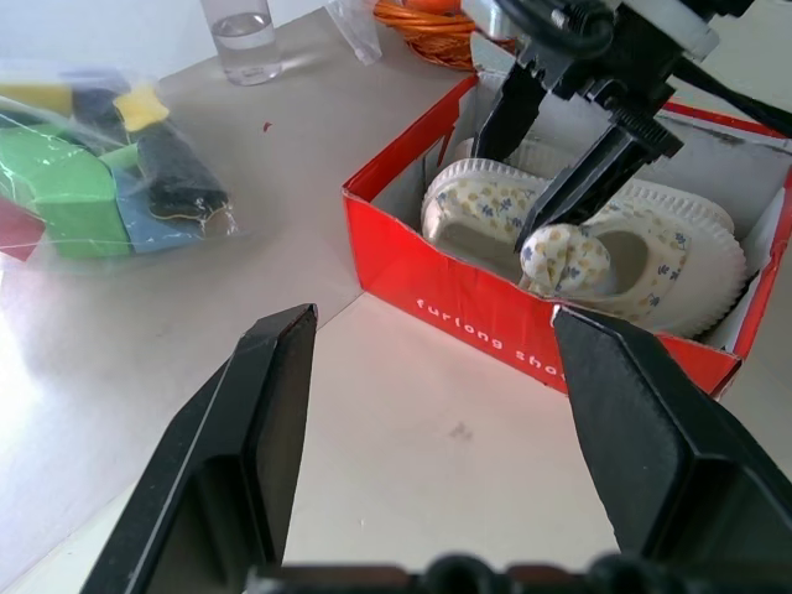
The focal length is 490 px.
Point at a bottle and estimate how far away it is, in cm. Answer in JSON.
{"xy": [240, 24], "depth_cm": 45.4}
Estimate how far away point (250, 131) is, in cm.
44.3
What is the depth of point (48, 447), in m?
0.259
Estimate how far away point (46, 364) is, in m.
0.293
